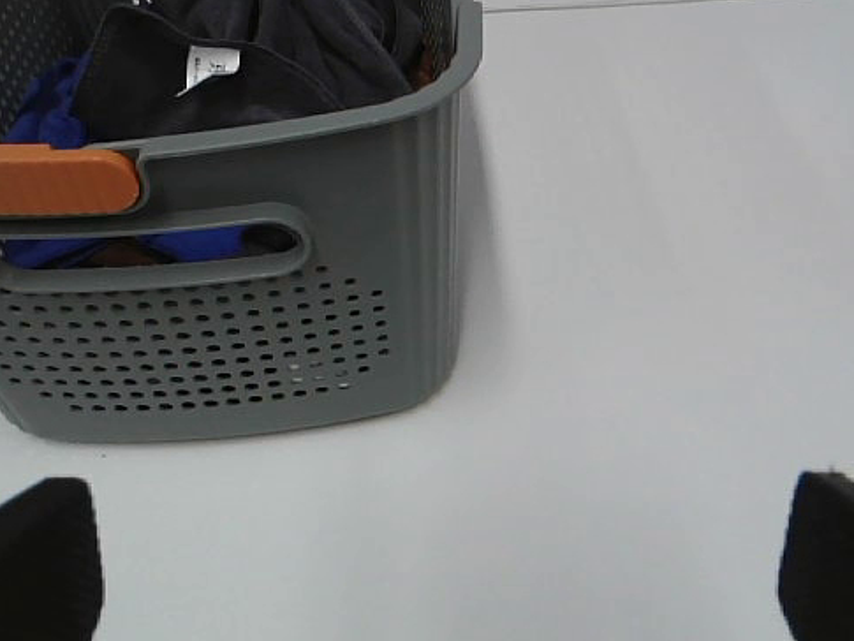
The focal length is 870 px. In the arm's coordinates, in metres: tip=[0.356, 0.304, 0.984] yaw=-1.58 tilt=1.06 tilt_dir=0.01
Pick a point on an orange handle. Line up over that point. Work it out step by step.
Orange handle: pixel (14, 180)
Spot straight below the gripper: below the picture
Error right in the picture: about -0.137 m
Error up in the picture: about 0.159 m
Picture right, in the arm's axes = (cos(yaw), sin(yaw)) = (cos(-1.58), sin(-1.58)) = (-0.009, -1.000)
Picture up, in the arm's axes = (-sin(yaw), cos(yaw)) = (1.000, -0.009)
Move = error right * picture right + error up * picture up = -0.137 * (-0.009, -1.000) + 0.159 * (1.000, -0.009) = (0.160, 0.136) m
Target = tip + move = (0.356, 0.304) + (0.160, 0.136) = (0.516, 0.440) m
Length of the move = sqrt(0.160^2 + 0.136^2) = 0.210 m
Lined up already (within 0.02 m)? 0.210 >= 0.02, so no
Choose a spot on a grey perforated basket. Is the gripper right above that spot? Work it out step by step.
Grey perforated basket: pixel (219, 321)
Spot straight below the gripper: below the picture
Error right in the picture: about -0.094 m
Error up in the picture: about 0.172 m
Picture right, in the arm's axes = (cos(yaw), sin(yaw)) = (cos(-1.58), sin(-1.58)) = (-0.009, -1.000)
Picture up, in the arm's axes = (-sin(yaw), cos(yaw)) = (1.000, -0.009)
Move = error right * picture right + error up * picture up = -0.094 * (-0.009, -1.000) + 0.172 * (1.000, -0.009) = (0.173, 0.092) m
Target = tip + move = (0.356, 0.304) + (0.173, 0.092) = (0.529, 0.396) m
Length of the move = sqrt(0.173^2 + 0.092^2) = 0.196 m
Lined up (within 0.02 m)? 0.196 >= 0.02, so no
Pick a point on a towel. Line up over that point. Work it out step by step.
Towel: pixel (279, 22)
Spot straight below the gripper: below the picture
Error right in the picture: about -0.097 m
Error up in the picture: about 0.402 m
Picture right, in the arm's axes = (cos(yaw), sin(yaw)) = (cos(-1.58), sin(-1.58)) = (-0.009, -1.000)
Picture up, in the arm's axes = (-sin(yaw), cos(yaw)) = (1.000, -0.009)
Move = error right * picture right + error up * picture up = -0.097 * (-0.009, -1.000) + 0.402 * (1.000, -0.009) = (0.403, 0.093) m
Target = tip + move = (0.356, 0.304) + (0.403, 0.093) = (0.759, 0.397) m
Length of the move = sqrt(0.403^2 + 0.093^2) = 0.414 m
Lined up already (within 0.02 m)? 0.414 >= 0.02, so no
